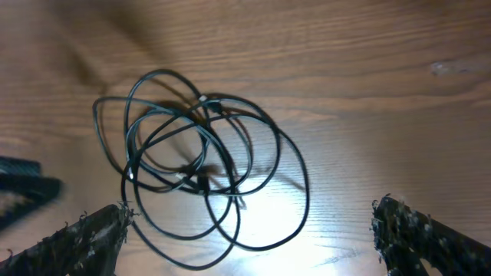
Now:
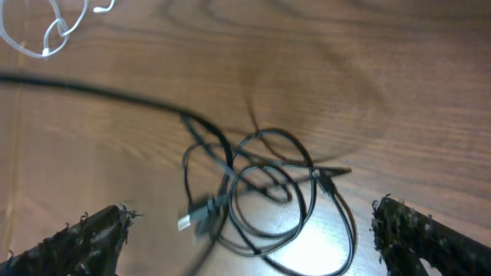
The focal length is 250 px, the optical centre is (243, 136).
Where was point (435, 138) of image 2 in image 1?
[283, 39]
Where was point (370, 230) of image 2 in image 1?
[259, 130]
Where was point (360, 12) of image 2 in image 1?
out of view
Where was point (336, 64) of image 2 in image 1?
out of view
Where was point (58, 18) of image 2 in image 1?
out of view
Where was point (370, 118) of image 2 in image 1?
[234, 35]
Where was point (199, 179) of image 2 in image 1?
[100, 143]
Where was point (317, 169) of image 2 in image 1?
[204, 95]
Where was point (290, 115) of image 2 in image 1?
[167, 52]
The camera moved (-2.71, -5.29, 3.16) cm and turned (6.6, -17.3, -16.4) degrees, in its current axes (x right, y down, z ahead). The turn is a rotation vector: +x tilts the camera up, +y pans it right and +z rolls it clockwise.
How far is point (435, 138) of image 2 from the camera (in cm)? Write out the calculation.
In image 1: (283, 39)
Lens distortion: small
With the camera's turn undone = (283, 39) rotated by (-6.6, 17.3, 16.4) degrees = (388, 89)
Shift in y = 89 - 138 = -49 px
Pixels from centre = 89 - 136 = -47 px
Depth = (focal length * move down - pixels from centre * move ahead) / shift = (250 * (-5.29) - (-47) * 3.16) / (-49) = (-1322.5 - (-148.52)) / (-49) = -1173.98 / (-49) = 24.0 cm
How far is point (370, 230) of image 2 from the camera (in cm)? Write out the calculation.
In image 1: (259, 130)
Lens distortion: small
With the camera's turn undone = (259, 130) rotated by (-6.6, 17.3, 16.4) degrees = (335, 176)
Shift in y = 176 - 230 = -54 px
Pixels from centre = 176 - 136 = 40 px
Depth = (focal length * move down - pixels from centre * move ahead) / shift = (250 * (-5.29) - 40 * 3.16) / (-54) = (-1322.5 - 126.4) / (-54) = -1448.9 / (-54) = 26.8 cm
